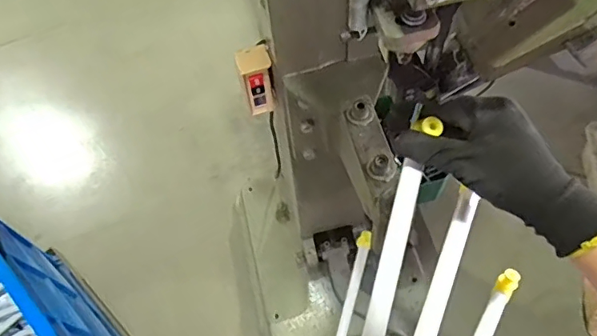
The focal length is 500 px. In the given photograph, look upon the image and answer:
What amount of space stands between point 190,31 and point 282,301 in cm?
116.3

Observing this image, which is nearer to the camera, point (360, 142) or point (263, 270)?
point (360, 142)

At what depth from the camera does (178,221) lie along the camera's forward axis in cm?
172.8

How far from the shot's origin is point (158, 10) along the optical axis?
2054mm

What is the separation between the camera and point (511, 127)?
0.353m

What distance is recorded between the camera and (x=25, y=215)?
1.718 meters

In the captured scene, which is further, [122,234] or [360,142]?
[122,234]

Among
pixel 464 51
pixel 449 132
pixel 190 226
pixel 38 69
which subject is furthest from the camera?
pixel 38 69

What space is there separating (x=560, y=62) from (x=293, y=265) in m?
1.326

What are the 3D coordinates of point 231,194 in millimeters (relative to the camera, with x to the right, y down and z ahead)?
(-223, 87, 1668)

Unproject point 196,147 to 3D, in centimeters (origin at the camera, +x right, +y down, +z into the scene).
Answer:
(-35.7, -7.1, 174.8)

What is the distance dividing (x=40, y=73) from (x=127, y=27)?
1.279 feet

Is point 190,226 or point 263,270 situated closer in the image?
point 263,270

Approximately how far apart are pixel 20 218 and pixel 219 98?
797mm

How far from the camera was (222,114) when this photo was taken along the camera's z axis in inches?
68.43

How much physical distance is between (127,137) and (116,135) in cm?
4.9

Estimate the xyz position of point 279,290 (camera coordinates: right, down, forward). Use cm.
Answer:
(-5.0, 32.6, 133.6)

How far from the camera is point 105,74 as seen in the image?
2.012 meters

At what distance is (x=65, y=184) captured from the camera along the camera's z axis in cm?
176.5

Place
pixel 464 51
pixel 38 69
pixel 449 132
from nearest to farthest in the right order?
pixel 464 51 → pixel 449 132 → pixel 38 69

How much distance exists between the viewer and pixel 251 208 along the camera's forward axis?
4.827ft

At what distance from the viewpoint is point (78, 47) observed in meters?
2.052

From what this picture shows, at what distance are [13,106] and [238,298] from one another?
1213 mm
